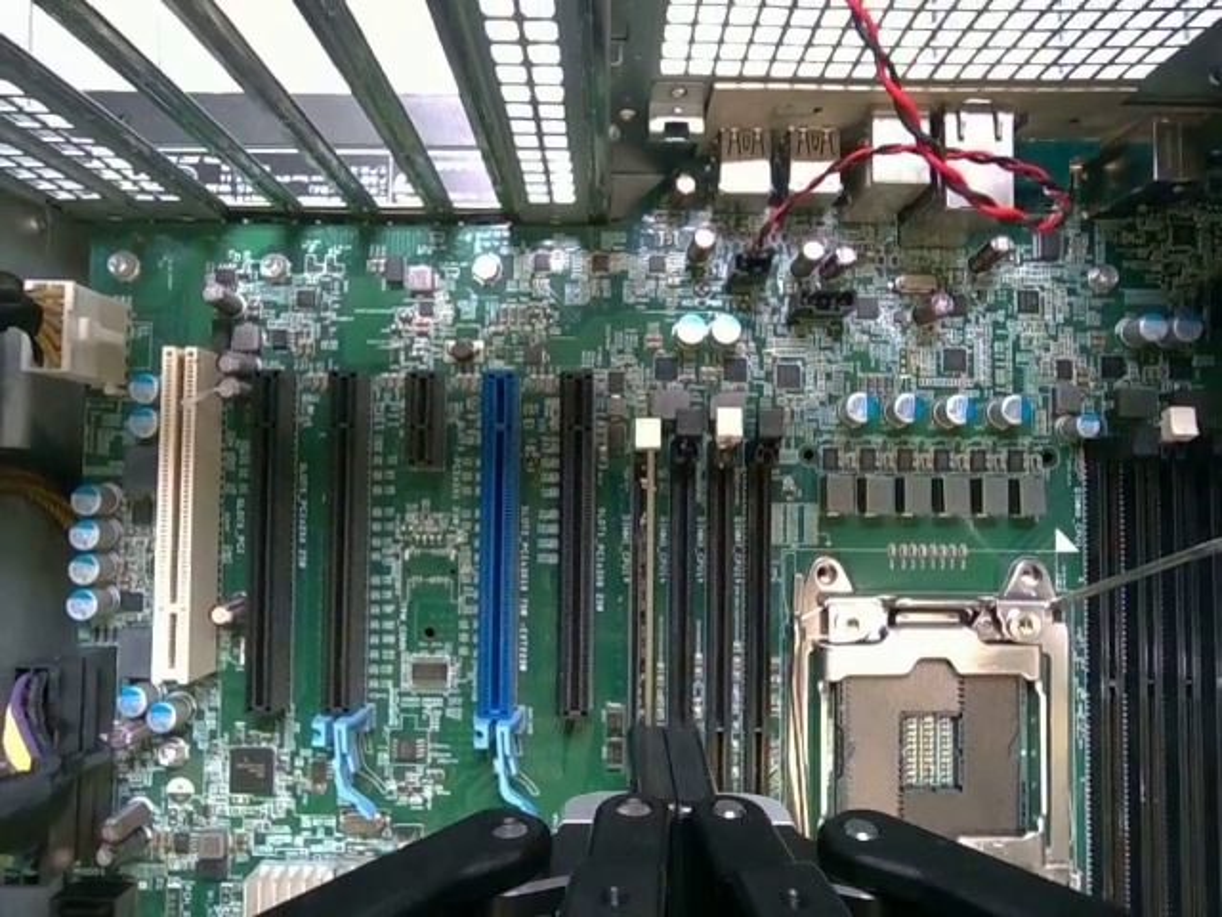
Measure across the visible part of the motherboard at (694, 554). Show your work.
Actual size ≈ 27.2 cm
Edge pixels: (76, 575), (1087, 541)
Size in pixels = √((1087 - 76)² + (575 - 541)²) = 1012 px
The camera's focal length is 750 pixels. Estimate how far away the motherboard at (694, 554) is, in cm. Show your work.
Depth = focal length · actual size / size in pixels = 750 · 27.2 / 1012 = 20.2 cm
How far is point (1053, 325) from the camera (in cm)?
20.8
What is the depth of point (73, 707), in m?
0.19
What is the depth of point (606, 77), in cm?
13.9
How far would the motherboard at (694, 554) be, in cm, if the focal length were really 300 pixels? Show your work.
Depth = focal length · actual size / size in pixels = 300 · 27.2 / 1012 = 8.1 cm
